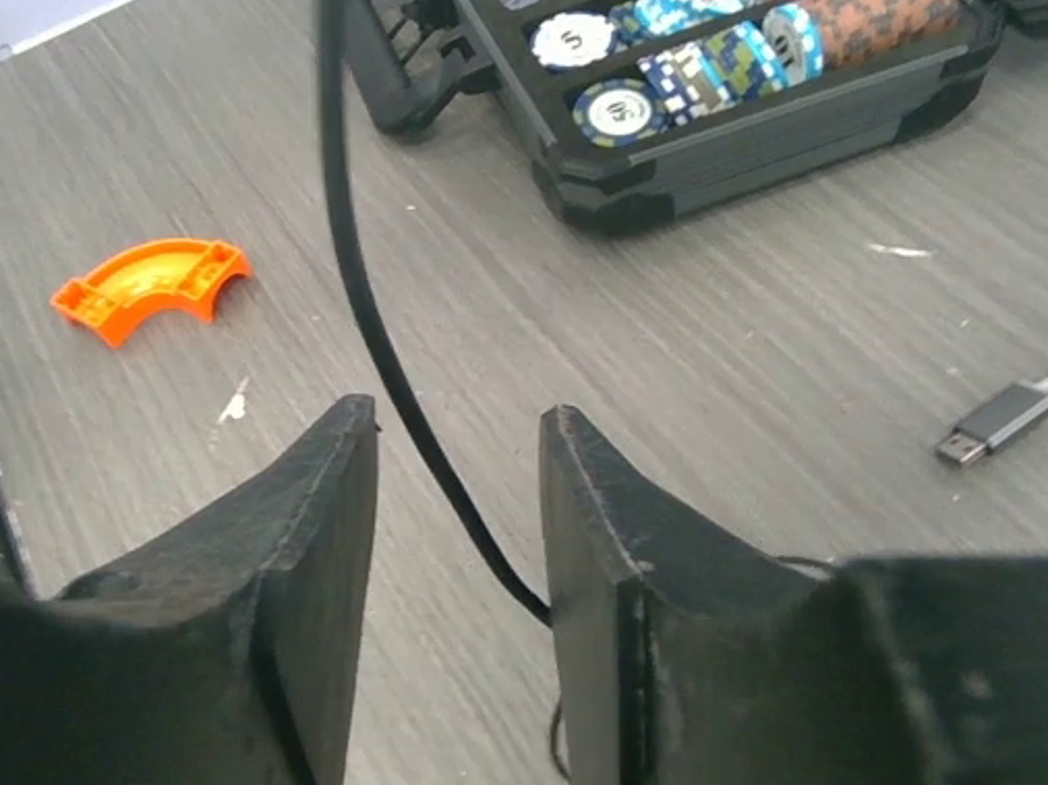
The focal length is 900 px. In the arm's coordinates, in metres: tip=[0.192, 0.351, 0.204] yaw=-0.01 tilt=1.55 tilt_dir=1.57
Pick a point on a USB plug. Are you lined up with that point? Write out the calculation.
USB plug: pixel (1022, 406)
Going straight down, the gripper lands at: (530, 724)
Gap right in the image: about 0.186 m
Gap up in the image: about 0.099 m
Image right, in the arm's axes = (cos(yaw), sin(yaw)) = (cos(-0.01), sin(-0.01)) = (1.000, -0.010)
Image up, in the arm's axes = (-sin(yaw), cos(yaw)) = (0.010, 1.000)
Move = gap right * image right + gap up * image up = 0.186 * (1.000, -0.010) + 0.099 * (0.010, 1.000) = (0.187, 0.097) m
Goal = tip + move = (0.192, 0.351) + (0.187, 0.097) = (0.379, 0.448) m
Length of the move = sqrt(0.187^2 + 0.097^2) = 0.211 m
Lined up (within 0.02 m)? 0.211 >= 0.02, so no
